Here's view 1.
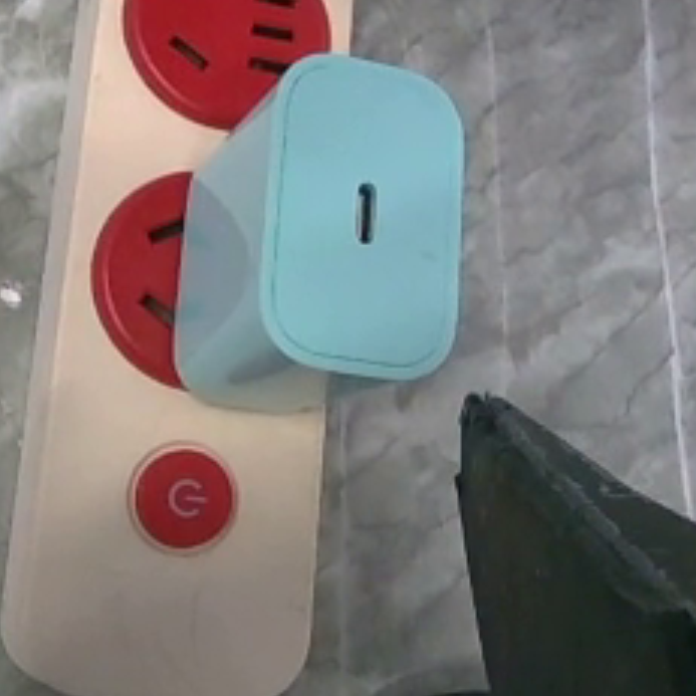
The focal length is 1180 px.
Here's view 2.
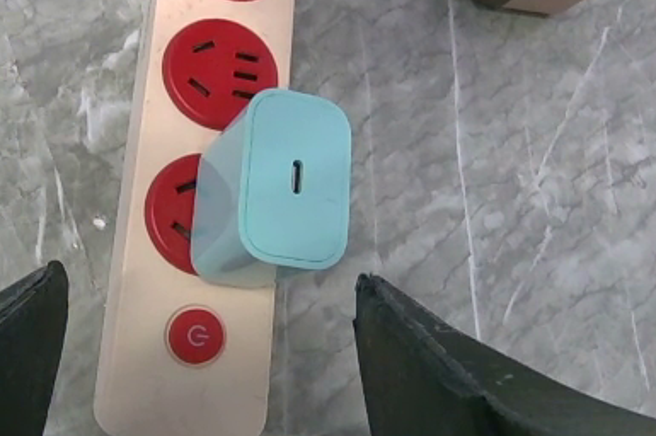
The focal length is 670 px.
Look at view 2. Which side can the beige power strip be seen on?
left
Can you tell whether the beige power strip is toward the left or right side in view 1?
left
